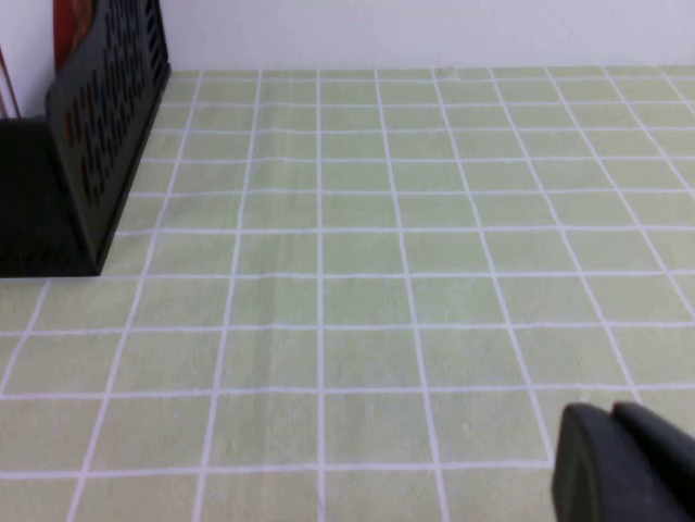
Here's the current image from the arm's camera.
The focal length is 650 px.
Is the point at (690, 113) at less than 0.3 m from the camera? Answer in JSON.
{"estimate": false}
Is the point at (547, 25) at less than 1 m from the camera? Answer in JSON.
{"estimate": true}
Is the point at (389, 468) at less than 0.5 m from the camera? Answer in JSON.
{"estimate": true}
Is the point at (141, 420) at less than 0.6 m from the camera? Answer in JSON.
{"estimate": true}
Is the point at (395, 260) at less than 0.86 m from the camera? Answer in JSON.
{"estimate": true}
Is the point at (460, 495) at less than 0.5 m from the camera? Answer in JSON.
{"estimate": true}
